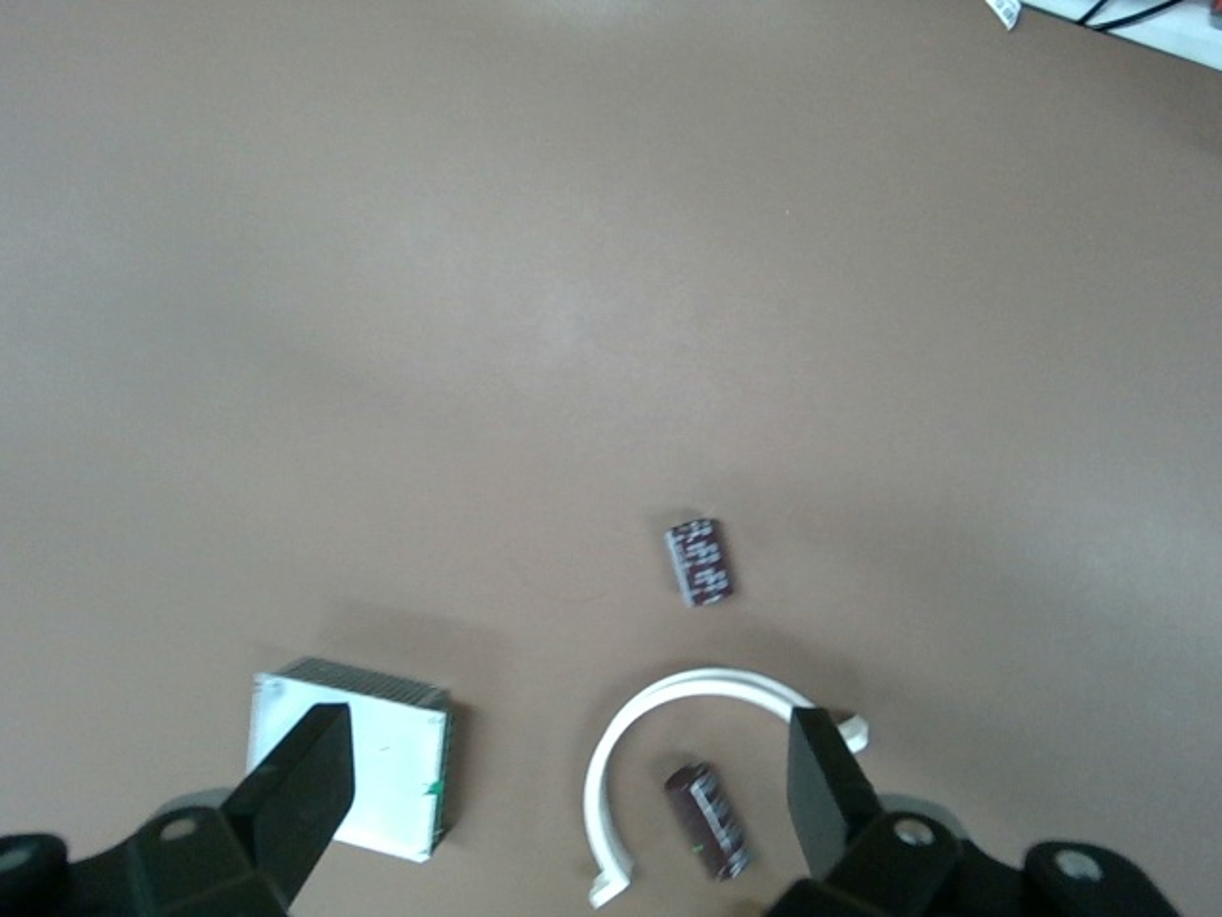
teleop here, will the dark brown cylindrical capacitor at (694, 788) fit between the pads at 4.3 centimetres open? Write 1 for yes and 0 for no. 1
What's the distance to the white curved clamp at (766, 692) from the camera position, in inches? It's roughly 17.0 inches from the lens.
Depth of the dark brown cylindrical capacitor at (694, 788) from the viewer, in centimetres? Somewhere near 43.9 centimetres.
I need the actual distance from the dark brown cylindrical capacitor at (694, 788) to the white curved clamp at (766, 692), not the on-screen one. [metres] Roughly 0.073 metres in a straight line.
